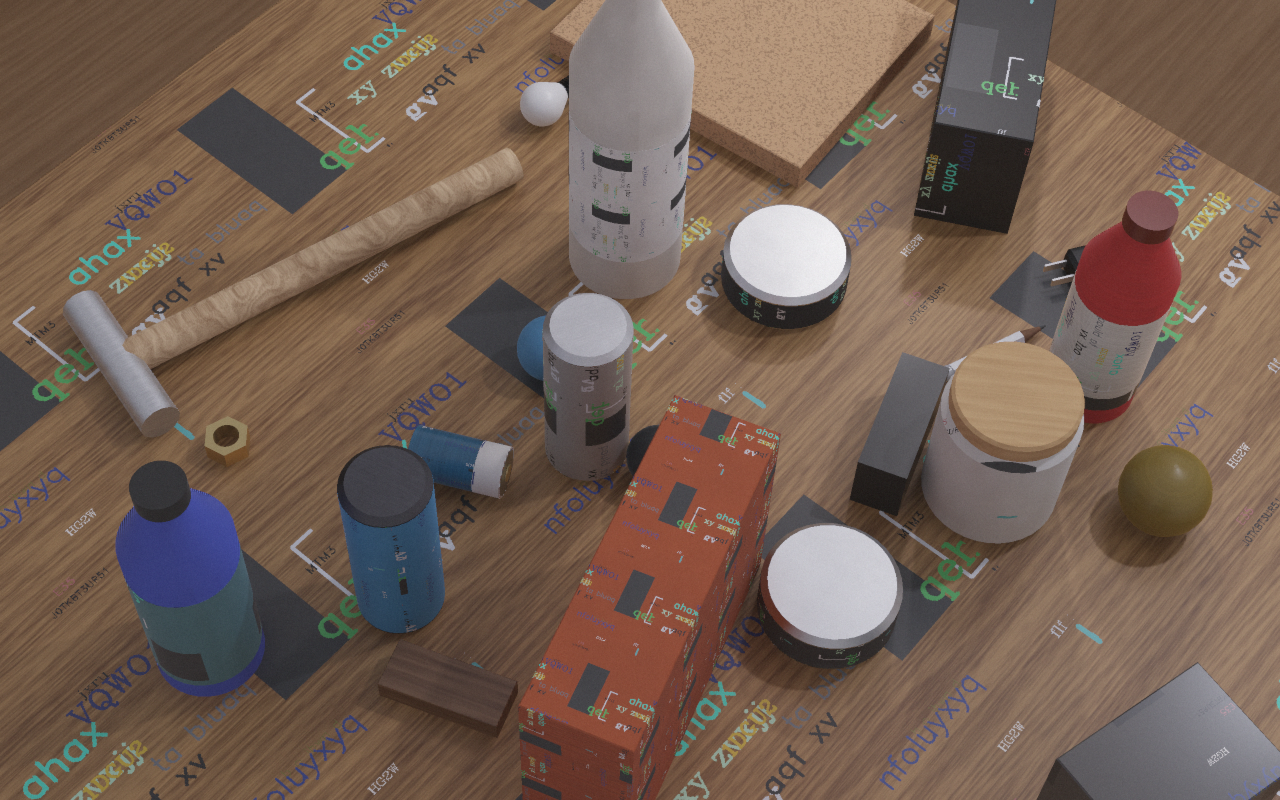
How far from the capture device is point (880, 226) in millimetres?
1399

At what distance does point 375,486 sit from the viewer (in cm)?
111.5

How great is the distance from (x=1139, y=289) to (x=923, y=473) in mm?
176

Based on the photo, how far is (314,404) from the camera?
1304 millimetres

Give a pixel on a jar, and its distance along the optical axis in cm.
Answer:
[1003, 442], 117.4 cm

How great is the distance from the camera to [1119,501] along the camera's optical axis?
4.122 ft

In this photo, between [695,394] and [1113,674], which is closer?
[1113,674]

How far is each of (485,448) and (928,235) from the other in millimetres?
358

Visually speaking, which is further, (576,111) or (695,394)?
(695,394)

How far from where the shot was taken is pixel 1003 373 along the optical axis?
3.940ft

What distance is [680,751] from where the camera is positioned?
1.177 m

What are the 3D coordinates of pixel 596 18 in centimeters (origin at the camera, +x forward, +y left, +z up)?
(119.3, 2.6, 22.4)

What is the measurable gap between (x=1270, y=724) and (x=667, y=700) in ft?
1.258

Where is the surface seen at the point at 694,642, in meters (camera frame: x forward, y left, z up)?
(1.084, -0.029, -0.130)

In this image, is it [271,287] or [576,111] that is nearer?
[576,111]

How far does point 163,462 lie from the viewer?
3.477 ft

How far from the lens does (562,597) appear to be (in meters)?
1.231

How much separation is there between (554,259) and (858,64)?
27.1 centimetres
